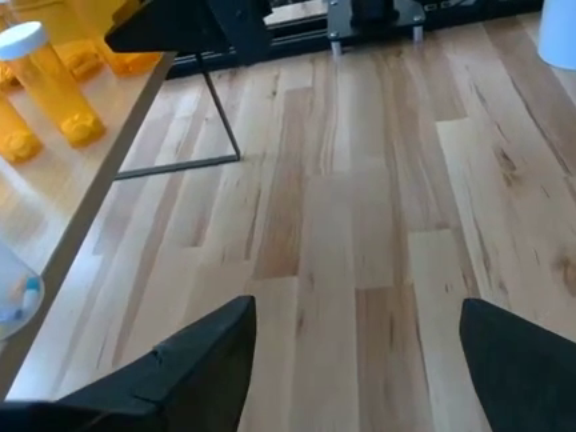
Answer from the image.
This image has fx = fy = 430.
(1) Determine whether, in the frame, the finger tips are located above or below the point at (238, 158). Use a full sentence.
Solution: The finger tips appear below the point at (238, 158) in the frame.
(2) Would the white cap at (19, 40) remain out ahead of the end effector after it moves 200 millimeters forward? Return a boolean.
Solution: False
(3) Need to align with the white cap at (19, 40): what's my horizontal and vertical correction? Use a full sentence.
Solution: Along its own axes, the gripper should go toward the white cap at (19, 40) by 161 millimeters left and 77 millimeters up.
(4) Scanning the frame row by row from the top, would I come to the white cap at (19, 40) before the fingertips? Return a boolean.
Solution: True.
